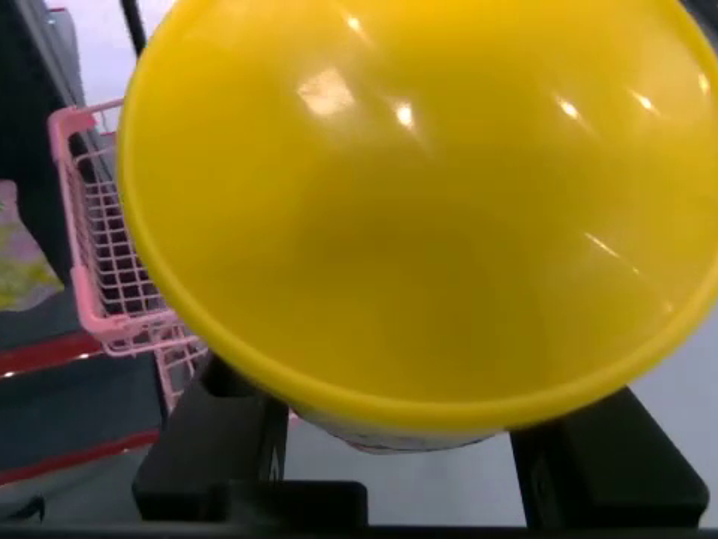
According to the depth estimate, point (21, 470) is 94.3 cm from the camera.
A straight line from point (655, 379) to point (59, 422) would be 149.2 cm long.
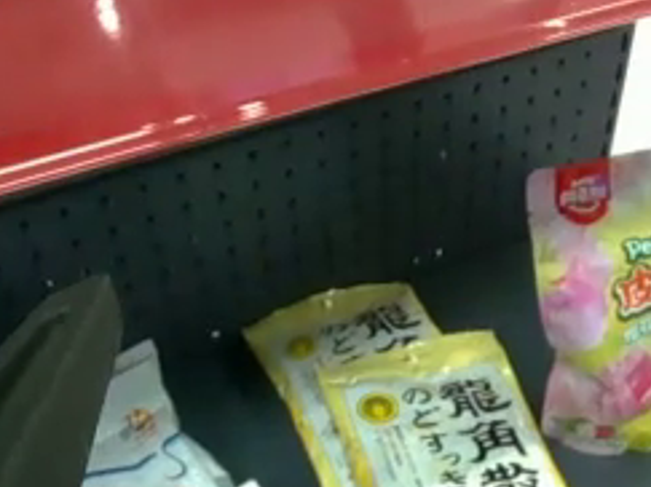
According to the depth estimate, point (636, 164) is 49.5 cm from the camera.
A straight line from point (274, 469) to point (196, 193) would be 19.0 cm long.
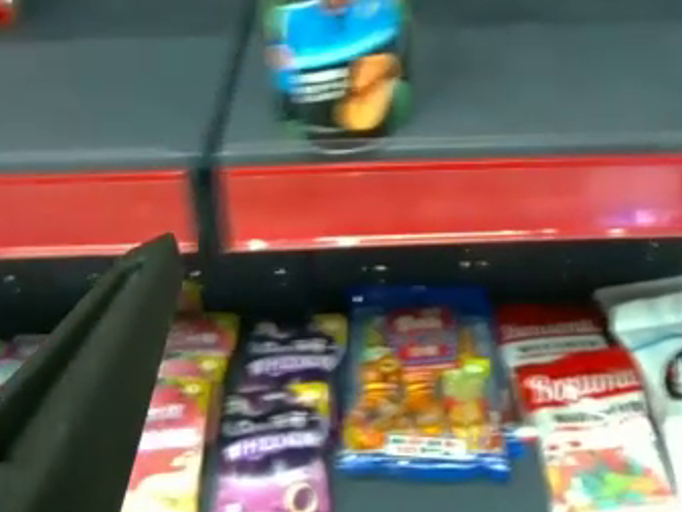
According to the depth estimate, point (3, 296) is 79.0 cm from the camera.
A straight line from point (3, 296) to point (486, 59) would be 64.3 cm long.
